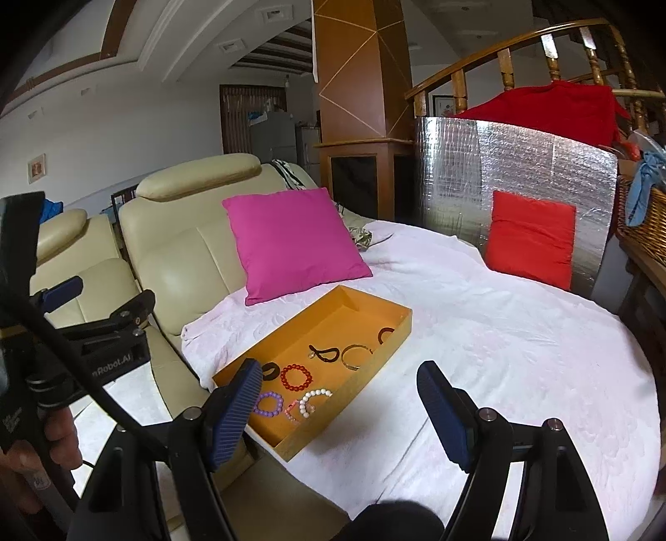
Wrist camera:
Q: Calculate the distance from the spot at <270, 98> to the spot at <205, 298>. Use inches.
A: ~203.6 inches
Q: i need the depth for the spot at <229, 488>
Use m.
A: ~0.548 metres
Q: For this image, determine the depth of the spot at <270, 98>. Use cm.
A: ~393.0 centimetres
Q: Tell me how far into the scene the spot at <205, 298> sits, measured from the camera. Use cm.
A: ~68.9 centimetres
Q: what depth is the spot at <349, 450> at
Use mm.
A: ~338 millimetres
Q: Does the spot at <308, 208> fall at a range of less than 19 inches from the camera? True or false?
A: false
